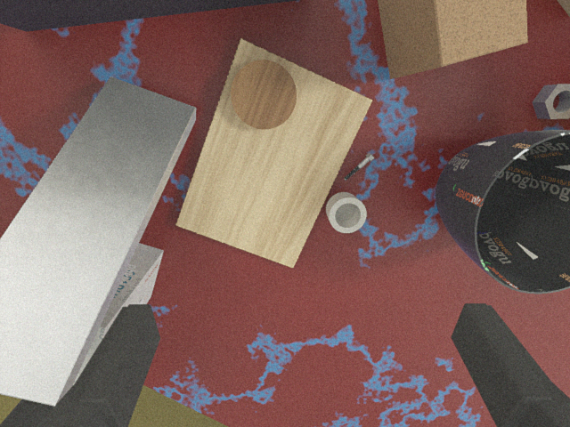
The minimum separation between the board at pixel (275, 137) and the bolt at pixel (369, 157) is 0.3 inches.
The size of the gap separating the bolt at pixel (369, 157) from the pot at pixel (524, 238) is 2.2 inches.
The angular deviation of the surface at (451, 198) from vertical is 8 deg.
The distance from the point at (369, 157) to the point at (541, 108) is 5.5 inches.
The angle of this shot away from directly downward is 18 deg.
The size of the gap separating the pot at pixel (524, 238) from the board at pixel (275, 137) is 3.1 inches.
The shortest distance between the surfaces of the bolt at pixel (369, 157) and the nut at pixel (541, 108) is 5.3 inches.
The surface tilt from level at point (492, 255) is 79 deg.
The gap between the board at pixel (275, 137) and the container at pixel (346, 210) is 0.2 inches.
